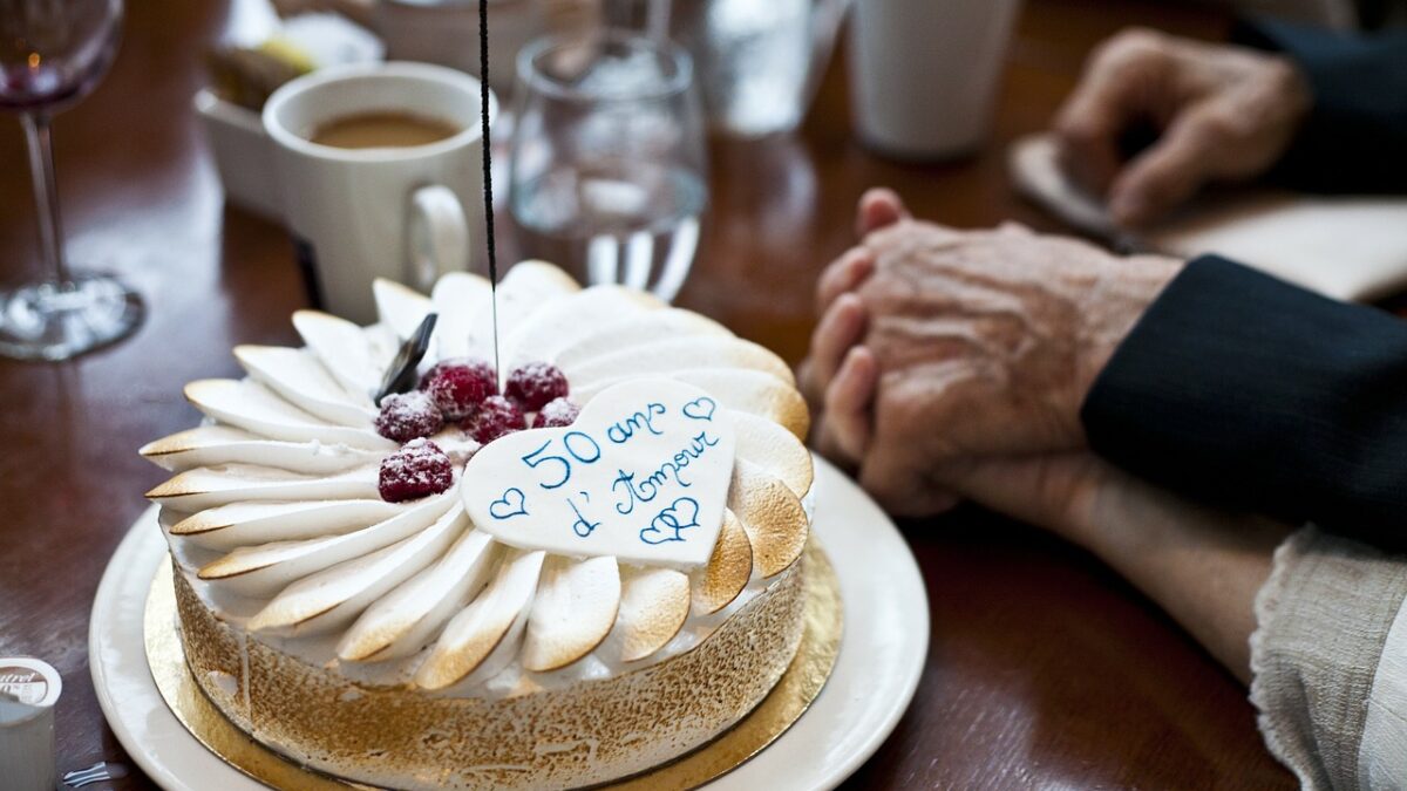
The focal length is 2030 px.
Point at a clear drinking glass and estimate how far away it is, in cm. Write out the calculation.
Location: (610, 158)
Edge pixels: (590, 40), (629, 285)
Size in the image = √((629 - 590)² + (285 - 40)²) = 248 px
Actual size ≈ 9.9 cm
Depth = focal length × actual size / size in the image = 2030 × 9.9 / 248 = 81.0 cm
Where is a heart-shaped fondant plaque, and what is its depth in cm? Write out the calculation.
Location: (612, 477)
Edge pixels: (466, 503), (731, 457)
Size in the image = √((731 - 466)² + (503 - 457)²) = 269 px
Actual size ≈ 8.0 cm
Depth = focal length × actual size / size in the image = 2030 × 8.0 / 269 = 60.4 cm
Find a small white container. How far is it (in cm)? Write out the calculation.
Location: (240, 155)
Edge pixels: (206, 89), (273, 222)
Size in the image = √((273 - 206)² + (222 - 89)²) = 149 px
Actual size ≈ 6.3 cm
Depth = focal length × actual size / size in the image = 2030 × 6.3 / 149 = 85.8 cm
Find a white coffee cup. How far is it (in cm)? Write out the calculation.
Location: (379, 182)
Edge pixels: (371, 320), (385, 63)
Size in the image = √((385 - 371)² + (320 - 63)²) = 257 px
Actual size ≈ 9.9 cm
Depth = focal length × actual size / size in the image = 2030 × 9.9 / 257 = 78.2 cm
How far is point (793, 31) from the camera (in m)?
0.96
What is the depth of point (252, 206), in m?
0.89
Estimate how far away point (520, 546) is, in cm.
58.6
